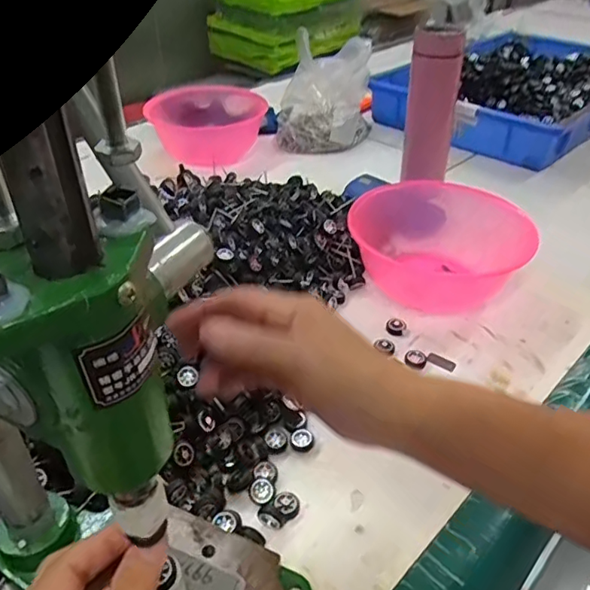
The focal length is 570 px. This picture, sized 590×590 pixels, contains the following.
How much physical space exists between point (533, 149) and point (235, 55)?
1.99 m

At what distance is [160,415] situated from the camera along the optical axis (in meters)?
0.24

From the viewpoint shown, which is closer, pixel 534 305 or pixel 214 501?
pixel 214 501

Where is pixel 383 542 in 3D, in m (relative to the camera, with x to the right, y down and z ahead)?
(0.063, 0.176, 0.402)

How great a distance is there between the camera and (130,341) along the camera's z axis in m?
0.20

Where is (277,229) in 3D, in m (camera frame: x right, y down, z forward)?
(-0.020, -0.073, 0.638)

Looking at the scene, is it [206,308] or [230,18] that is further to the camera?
[230,18]

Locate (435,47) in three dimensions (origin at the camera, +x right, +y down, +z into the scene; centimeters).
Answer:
(17.8, -31.4, 71.9)

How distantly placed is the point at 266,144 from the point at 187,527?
740 millimetres

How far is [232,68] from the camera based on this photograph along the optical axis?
264.4 centimetres

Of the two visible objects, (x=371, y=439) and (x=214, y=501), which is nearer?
(x=371, y=439)

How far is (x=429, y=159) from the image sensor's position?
31.51 inches

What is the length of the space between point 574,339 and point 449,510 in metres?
0.26

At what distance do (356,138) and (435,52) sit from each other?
0.867 ft

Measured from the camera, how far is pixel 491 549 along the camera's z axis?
1.307 ft

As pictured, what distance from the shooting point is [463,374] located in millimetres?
535

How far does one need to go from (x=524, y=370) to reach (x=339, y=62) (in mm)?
710

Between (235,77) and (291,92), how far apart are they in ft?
6.01

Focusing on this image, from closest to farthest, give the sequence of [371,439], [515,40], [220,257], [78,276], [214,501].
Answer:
[78,276] < [371,439] < [214,501] < [220,257] < [515,40]

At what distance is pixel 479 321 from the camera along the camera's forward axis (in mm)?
587

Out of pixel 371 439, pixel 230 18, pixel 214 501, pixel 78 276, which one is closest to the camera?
pixel 78 276

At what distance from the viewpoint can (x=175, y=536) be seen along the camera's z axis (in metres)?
0.37

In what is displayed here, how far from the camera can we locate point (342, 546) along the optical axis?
0.40 meters
